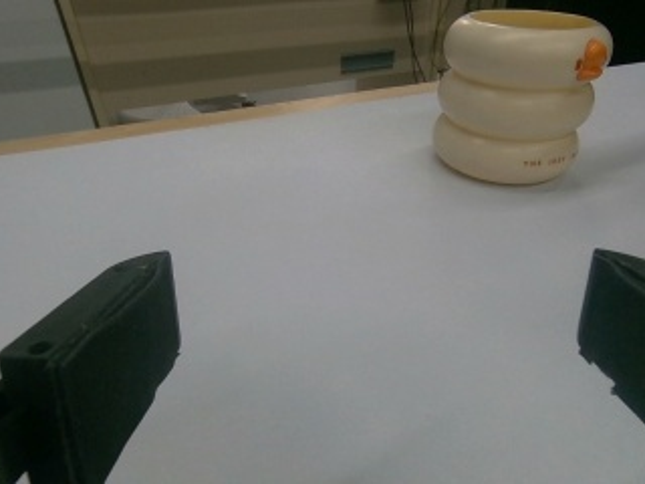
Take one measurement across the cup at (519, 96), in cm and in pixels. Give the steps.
Actual span ≈ 9.4 cm
Edges: (440, 86), (590, 105)
Span in the image = √((590 − 440)² + (105 − 86)²) = 151 px
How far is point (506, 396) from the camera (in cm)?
16.5
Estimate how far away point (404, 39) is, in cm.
155.1
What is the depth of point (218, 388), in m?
0.167
